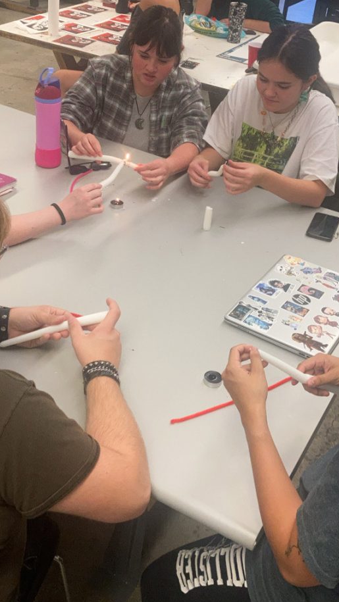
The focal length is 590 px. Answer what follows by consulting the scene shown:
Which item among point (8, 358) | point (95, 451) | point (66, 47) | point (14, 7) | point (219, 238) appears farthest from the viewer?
point (14, 7)

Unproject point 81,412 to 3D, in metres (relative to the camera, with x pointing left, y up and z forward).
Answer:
(0.16, -0.20, 1.08)

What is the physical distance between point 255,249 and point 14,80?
3.61 metres

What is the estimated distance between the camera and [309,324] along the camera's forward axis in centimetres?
131

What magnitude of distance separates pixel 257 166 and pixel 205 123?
0.46m

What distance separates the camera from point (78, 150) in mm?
1811

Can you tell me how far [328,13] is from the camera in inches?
200

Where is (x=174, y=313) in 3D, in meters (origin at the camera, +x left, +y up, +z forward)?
(-0.01, -0.03, 1.31)

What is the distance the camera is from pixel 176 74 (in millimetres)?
2040

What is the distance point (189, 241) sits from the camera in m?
1.57

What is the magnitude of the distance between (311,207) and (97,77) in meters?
0.89

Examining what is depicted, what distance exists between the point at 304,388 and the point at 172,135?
1241 mm

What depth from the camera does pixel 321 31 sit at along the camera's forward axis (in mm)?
2963

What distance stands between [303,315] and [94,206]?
630 millimetres

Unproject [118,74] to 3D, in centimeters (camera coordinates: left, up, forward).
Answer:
(18, 80, 203)

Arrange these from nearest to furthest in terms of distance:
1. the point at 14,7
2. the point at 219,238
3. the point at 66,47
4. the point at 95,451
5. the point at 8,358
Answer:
the point at 95,451, the point at 8,358, the point at 219,238, the point at 66,47, the point at 14,7

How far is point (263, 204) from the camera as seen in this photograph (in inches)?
70.5

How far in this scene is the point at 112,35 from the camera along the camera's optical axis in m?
3.08

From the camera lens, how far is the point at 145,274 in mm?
1430

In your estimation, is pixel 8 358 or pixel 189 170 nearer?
pixel 8 358

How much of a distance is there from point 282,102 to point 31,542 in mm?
1401

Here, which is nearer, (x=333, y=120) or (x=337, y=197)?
(x=333, y=120)

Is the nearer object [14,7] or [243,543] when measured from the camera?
[243,543]
